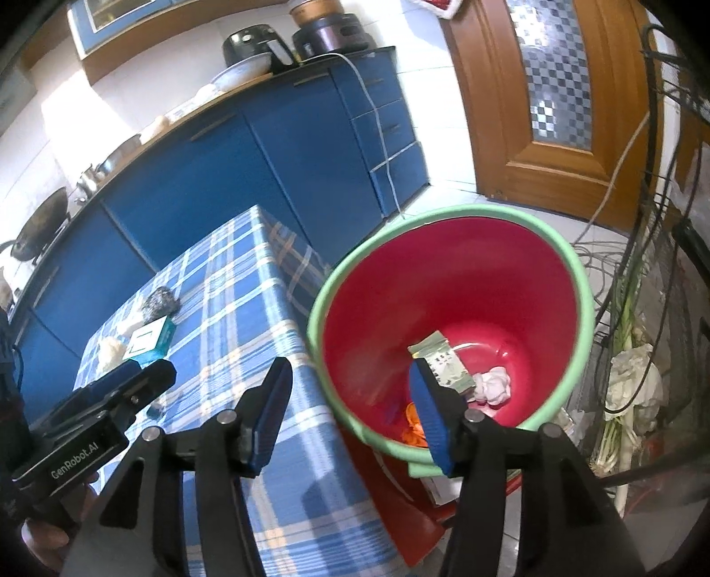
Relative to the spot at pixel [353, 422], the white paper ball at [493, 384] is further back by 14.5 centimetres.
The spot at pixel [171, 438] and the spot at pixel [380, 199] sit about 119.3 centimetres from each other.
Depth comparison of the spot at pixel [171, 438] and the bin at [444, 284]: the farther is the bin at [444, 284].
Of the spot at pixel [378, 378] and the spot at pixel [253, 505], the one in front from the camera's view is the spot at pixel [253, 505].
